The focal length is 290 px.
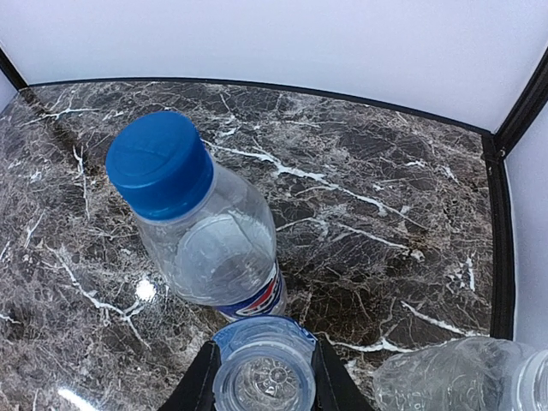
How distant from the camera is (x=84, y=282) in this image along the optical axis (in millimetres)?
309

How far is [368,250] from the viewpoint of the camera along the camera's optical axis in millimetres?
297

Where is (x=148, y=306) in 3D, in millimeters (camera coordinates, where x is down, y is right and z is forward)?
(110, -128, 290)

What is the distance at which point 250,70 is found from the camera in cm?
44.6

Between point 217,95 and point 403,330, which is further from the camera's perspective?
point 217,95

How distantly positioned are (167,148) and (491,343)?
163 millimetres

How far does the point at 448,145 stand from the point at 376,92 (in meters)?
0.137

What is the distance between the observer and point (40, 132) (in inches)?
18.42

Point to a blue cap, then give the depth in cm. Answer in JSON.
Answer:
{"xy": [160, 163], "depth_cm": 7.3}

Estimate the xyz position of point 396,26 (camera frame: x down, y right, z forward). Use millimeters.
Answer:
(-232, 170, 305)

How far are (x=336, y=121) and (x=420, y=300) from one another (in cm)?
25.6

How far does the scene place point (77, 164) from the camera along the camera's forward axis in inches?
15.90

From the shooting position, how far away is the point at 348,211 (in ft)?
1.055

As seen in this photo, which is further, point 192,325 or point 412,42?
point 412,42

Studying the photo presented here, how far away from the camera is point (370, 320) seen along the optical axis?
0.862ft

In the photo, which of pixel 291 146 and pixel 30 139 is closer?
pixel 291 146

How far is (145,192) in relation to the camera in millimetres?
74

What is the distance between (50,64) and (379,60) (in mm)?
738
